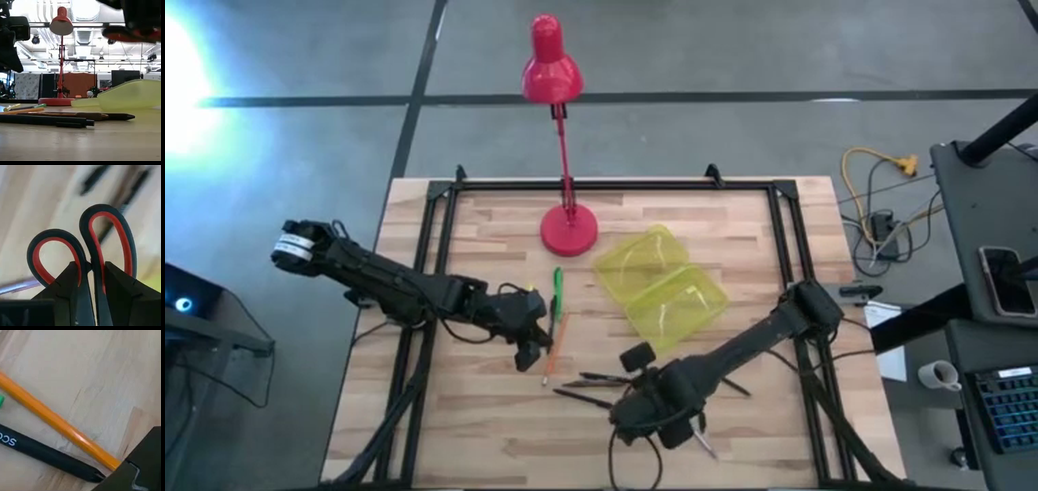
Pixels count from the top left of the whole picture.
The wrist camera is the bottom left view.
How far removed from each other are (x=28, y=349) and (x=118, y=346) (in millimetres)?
66

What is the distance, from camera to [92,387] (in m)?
0.193

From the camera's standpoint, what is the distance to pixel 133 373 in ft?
0.663

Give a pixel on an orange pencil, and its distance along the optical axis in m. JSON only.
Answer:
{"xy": [37, 406], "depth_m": 0.177}

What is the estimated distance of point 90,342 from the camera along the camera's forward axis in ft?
0.654

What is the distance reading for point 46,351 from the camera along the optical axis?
0.191 metres

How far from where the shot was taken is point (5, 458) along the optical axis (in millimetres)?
173

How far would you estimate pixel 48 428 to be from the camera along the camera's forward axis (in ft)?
0.596

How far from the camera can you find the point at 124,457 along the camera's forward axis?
0.617 feet

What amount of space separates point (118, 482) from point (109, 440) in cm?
12.6

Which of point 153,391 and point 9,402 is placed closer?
point 9,402

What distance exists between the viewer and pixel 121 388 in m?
0.198

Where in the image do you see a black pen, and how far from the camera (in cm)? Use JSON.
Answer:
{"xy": [4, 434], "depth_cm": 16.6}

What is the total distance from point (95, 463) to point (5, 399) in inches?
2.81

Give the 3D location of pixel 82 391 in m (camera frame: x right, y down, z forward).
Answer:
(0.002, -0.013, 0.191)

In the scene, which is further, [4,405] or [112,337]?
[112,337]

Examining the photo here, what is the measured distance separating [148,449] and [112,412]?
0.113m

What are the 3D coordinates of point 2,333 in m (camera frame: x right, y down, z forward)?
(-0.050, -0.051, 0.187)
